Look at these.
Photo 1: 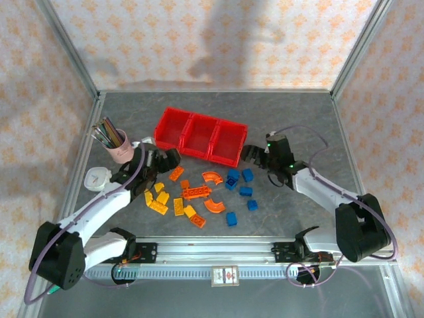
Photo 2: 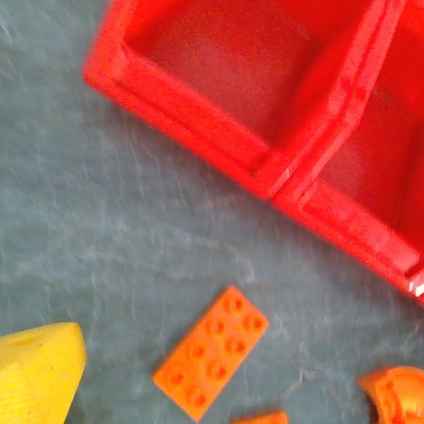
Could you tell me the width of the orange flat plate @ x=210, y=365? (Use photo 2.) 33 mm
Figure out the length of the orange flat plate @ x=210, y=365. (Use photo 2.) 65 mm
